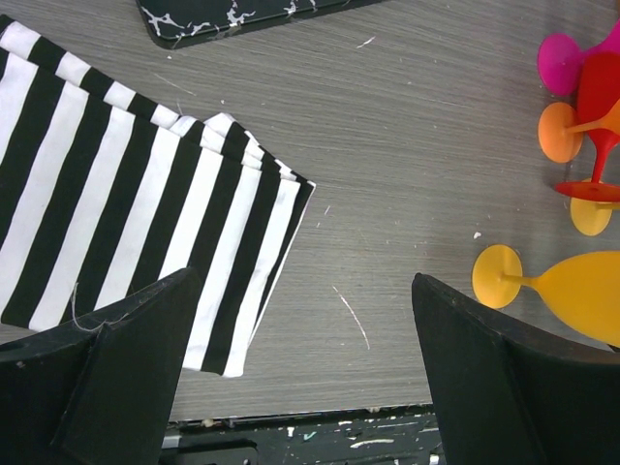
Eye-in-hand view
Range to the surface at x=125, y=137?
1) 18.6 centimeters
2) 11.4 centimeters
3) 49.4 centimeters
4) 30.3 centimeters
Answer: 4
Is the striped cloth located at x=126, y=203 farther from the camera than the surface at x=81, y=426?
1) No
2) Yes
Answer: 2
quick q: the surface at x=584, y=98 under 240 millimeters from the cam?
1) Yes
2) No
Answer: 2
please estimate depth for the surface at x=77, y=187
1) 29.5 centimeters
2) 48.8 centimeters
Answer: 1
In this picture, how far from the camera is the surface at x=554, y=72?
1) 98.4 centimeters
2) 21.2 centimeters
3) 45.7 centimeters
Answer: 3
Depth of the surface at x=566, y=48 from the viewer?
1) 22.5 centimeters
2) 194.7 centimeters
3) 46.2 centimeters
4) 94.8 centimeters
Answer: 3
